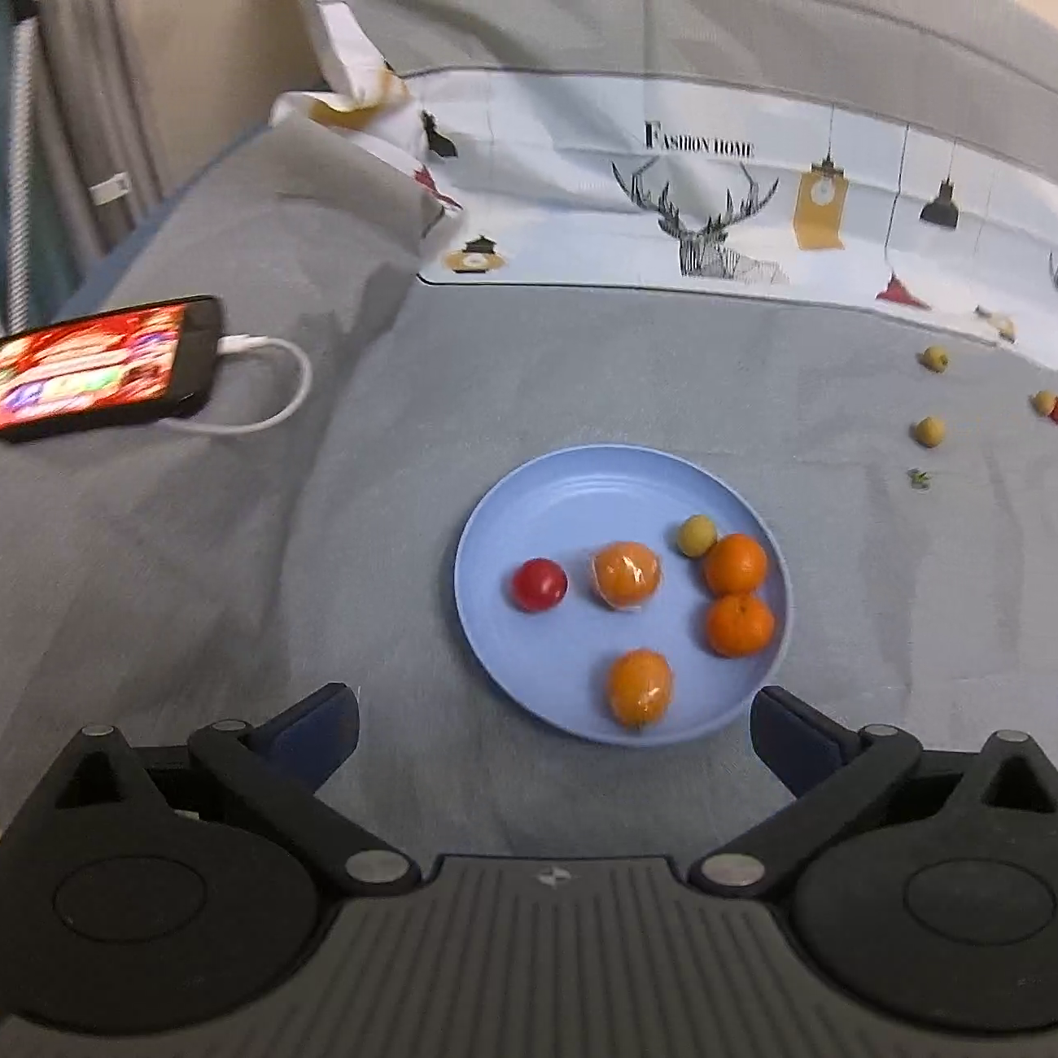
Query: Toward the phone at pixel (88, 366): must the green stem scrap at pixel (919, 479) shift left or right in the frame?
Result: left
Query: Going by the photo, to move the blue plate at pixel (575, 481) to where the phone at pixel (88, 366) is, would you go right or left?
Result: left
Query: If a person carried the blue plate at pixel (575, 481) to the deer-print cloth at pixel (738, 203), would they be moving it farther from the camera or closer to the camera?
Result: farther
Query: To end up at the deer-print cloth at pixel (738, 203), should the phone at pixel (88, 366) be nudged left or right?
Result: right
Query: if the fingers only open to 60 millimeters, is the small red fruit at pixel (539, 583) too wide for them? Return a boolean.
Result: false
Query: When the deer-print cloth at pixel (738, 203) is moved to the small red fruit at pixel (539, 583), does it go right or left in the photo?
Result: left
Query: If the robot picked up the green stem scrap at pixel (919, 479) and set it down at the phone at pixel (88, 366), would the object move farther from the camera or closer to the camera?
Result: closer
